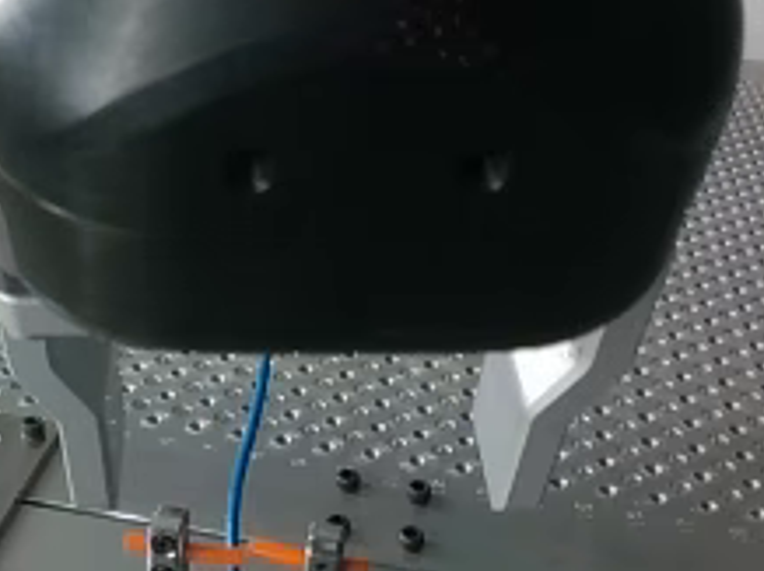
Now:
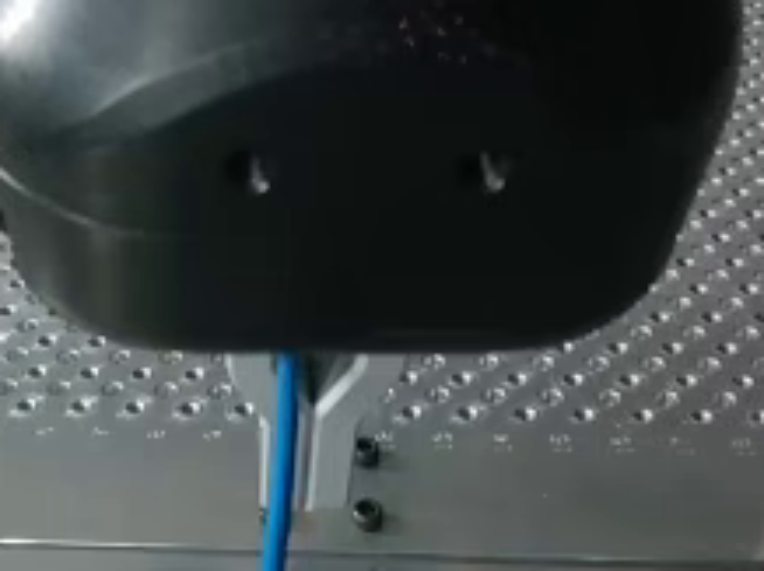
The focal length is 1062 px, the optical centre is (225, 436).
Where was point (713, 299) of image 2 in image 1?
[742, 416]
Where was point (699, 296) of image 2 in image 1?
[730, 411]
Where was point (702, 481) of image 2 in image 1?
[696, 555]
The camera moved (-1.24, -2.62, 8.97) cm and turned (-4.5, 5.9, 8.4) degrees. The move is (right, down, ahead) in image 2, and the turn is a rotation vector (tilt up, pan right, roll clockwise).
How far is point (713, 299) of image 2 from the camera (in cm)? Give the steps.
In image 1: (742, 416)
Lens distortion: small
With the camera's turn undone = (742, 416) rotated by (4.5, -5.9, -8.4) degrees = (602, 270)
Parallax in x = 602 - 713 = -111 px
Pixels from centre = 602 - 225 = 377 px
Depth = (focal length * move right - pixels from centre * move ahead) / parallax = (1062 * (-1.24) - 377 * 8.97) / (-111) = (-1316.88 - 3381.69) / (-111) = -4698.57 / (-111) = 42.3 cm
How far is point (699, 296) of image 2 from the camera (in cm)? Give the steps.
In image 1: (730, 411)
Lens distortion: small
With the camera's turn undone = (730, 411) rotated by (4.5, -5.9, -8.4) degrees = (591, 267)
Parallax in x = 591 - 699 = -108 px
Pixels from centre = 591 - 225 = 366 px
Depth = (focal length * move right - pixels from centre * move ahead) / parallax = (1062 * (-1.24) - 366 * 8.97) / (-108) = (-1316.88 - 3283.02) / (-108) = -4599.9 / (-108) = 42.6 cm
